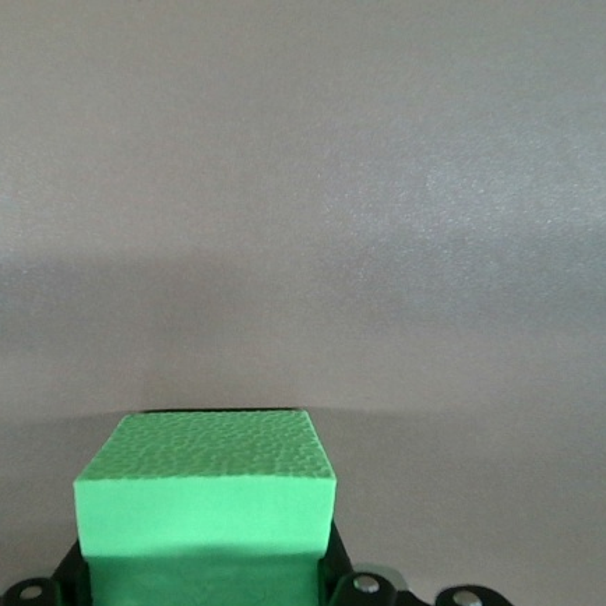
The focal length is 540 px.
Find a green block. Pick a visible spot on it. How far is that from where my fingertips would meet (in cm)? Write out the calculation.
Where the fingertips would meet: at (211, 533), depth ~ 16.4 cm
Green block: at (205, 508), depth ~ 12.3 cm
Forward = object depth - fingertip depth = 12.3 - 16.4 = -4.1 cm
Right of the fingertips ~ 0.1 cm
Down from the fingertips ~ -2.1 cm
Straight-line distance = sqrt(forward**2 + right**2 + down**2) = sqrt((-4.1)**2 + 0.1**2 + (-2.1)**2) = 4.6 cm
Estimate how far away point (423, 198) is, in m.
0.177
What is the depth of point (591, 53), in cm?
17.0
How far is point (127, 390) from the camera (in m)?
0.187
